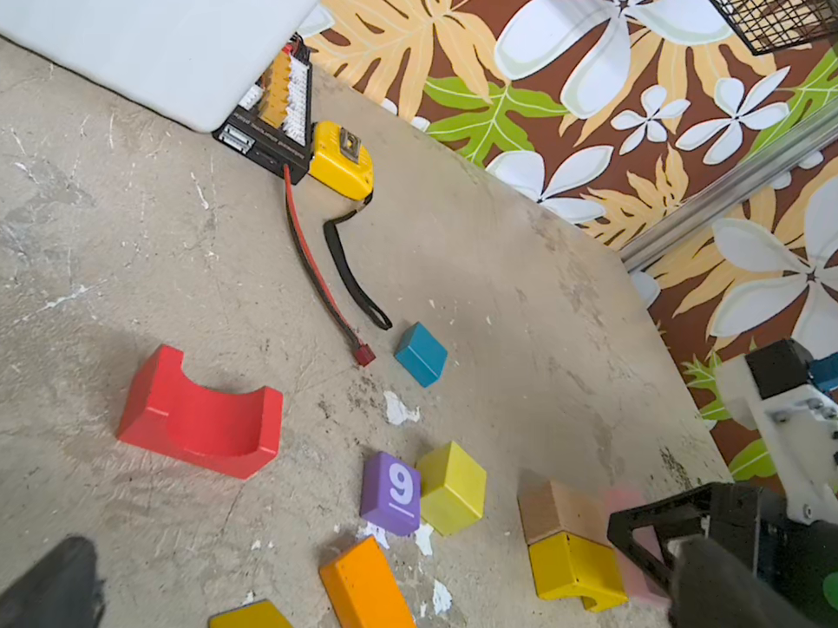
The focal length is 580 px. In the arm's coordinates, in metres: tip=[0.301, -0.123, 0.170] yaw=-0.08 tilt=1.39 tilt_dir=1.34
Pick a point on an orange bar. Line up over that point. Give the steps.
Orange bar: at (375, 621)
Where the gripper would land: below the picture
Gap right in the picture ≈ 0.118 m
Gap up in the picture ≈ 0.058 m
Picture right, in the arm's axes = (cos(yaw), sin(yaw)) = (cos(-0.08), sin(-0.08)) = (0.997, -0.080)
Picture up, in the arm's axes = (-sin(yaw), cos(yaw)) = (0.080, 0.997)
Move = gap right · picture right + gap up · picture up = 0.118 · (0.997, -0.080) + 0.058 · (0.080, 0.997) = (0.122, 0.048) m
New position = tip + move = (0.301, -0.123) + (0.122, 0.048) = (0.423, -0.075) m
Distance to move = √(0.122² + 0.048²) = 0.131 m
Lined up before the move (within 0.02 m)? 0.131 ≥ 0.02, so no
